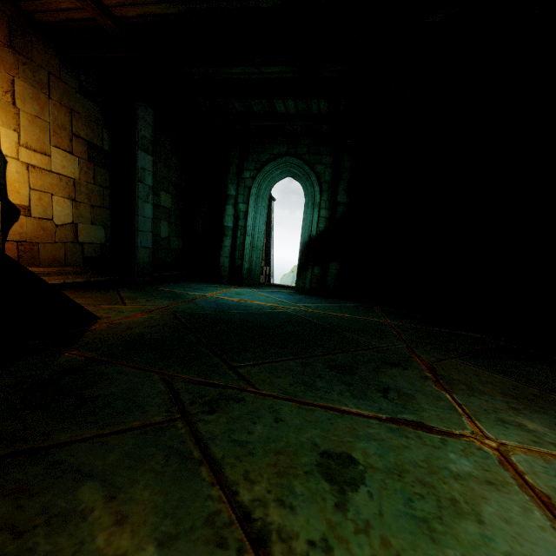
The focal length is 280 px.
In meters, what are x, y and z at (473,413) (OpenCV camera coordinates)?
(1.71, 1.19, 2.44)

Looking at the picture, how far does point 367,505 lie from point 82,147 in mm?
7912

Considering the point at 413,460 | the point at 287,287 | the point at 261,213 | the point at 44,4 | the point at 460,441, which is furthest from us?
the point at 287,287

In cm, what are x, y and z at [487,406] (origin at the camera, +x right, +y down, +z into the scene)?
(196, 120, 260)

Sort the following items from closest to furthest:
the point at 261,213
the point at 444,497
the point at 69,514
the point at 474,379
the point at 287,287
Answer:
the point at 69,514 < the point at 444,497 < the point at 474,379 < the point at 261,213 < the point at 287,287

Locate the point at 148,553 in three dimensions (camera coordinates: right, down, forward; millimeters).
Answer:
(-500, 1062, 1070)

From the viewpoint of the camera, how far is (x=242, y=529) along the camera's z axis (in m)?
1.20

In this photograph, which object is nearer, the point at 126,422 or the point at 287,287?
the point at 126,422

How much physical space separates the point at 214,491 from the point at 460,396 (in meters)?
2.53

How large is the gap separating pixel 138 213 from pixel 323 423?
7.16 metres

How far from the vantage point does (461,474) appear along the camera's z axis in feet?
5.49

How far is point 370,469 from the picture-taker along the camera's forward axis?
163cm

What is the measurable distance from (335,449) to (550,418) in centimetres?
221

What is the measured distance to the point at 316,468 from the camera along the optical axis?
1597 millimetres

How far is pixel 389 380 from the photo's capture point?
295 cm

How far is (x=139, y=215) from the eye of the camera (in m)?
7.34

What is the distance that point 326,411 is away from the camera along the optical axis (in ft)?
7.26

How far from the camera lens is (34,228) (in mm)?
5273

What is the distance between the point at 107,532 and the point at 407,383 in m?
2.72

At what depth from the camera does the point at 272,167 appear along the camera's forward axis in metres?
9.16

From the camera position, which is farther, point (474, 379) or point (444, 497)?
point (474, 379)

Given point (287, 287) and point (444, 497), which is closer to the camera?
point (444, 497)

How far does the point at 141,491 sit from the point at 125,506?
9cm
